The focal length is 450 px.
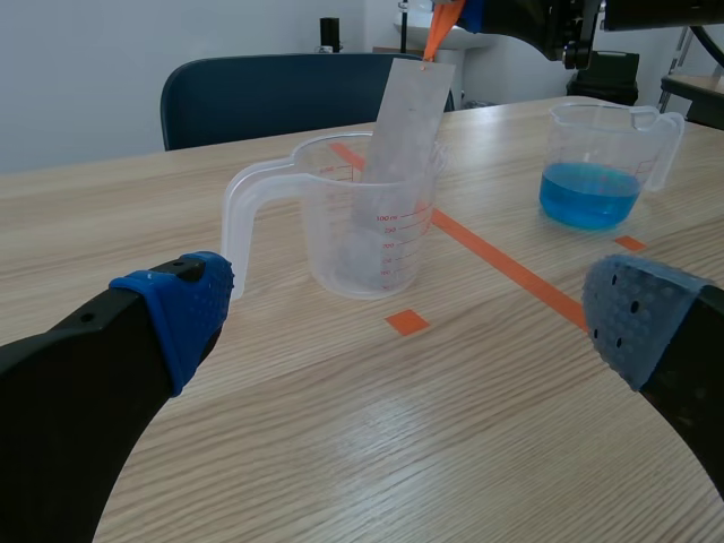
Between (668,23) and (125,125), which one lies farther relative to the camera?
(125,125)

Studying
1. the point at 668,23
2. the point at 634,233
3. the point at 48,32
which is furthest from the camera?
the point at 48,32

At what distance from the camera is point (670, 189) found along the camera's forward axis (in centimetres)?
45.9

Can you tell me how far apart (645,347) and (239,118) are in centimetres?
64.1

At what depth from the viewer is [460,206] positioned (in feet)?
1.356

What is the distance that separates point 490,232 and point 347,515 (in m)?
0.262

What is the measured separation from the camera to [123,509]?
0.175 meters

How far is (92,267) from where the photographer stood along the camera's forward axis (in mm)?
319

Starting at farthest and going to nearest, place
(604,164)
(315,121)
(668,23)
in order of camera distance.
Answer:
(315,121) → (604,164) → (668,23)

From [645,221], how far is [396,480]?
0.344m

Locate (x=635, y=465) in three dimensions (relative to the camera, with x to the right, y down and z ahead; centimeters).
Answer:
(11.9, 8.3, 19.5)

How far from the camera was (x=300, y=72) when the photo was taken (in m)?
0.663

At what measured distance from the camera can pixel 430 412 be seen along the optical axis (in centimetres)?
21.8

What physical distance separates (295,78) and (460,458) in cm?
61.8

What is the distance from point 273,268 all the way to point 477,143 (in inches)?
14.44

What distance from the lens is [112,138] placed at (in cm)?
151.7

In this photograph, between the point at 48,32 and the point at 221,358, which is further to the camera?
the point at 48,32

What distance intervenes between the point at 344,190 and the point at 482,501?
0.157 m

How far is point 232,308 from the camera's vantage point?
0.282m

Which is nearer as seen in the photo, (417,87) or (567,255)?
(417,87)

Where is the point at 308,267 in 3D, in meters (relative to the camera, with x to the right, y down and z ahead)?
(-0.042, -0.009, 0.324)

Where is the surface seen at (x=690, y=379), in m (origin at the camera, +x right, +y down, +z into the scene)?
(0.059, 0.018, 0.081)

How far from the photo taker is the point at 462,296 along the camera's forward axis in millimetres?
296
